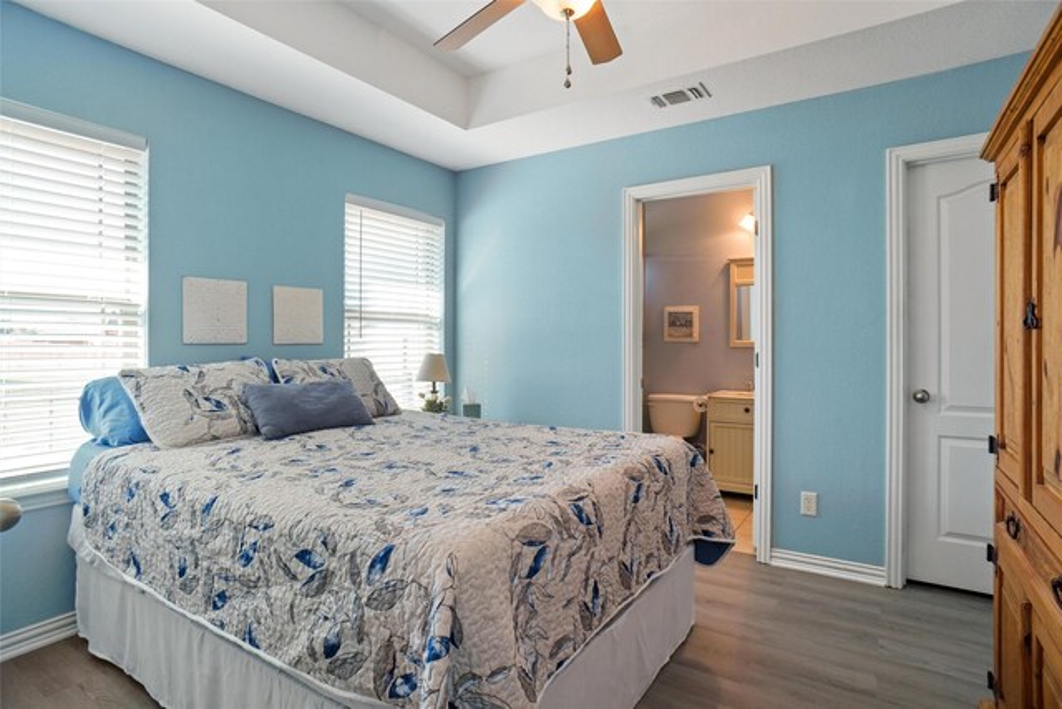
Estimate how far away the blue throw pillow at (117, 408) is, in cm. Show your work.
Edge pixels: (92, 380), (121, 446)
Real size ≈ 30.2 cm
Apparent size = √((121 - 92)² + (446 - 380)²) = 72 px
Focal length ≈ 570 px
Depth = focal length × real size / apparent size = 570 × 30.2 / 72 = 239.1 cm
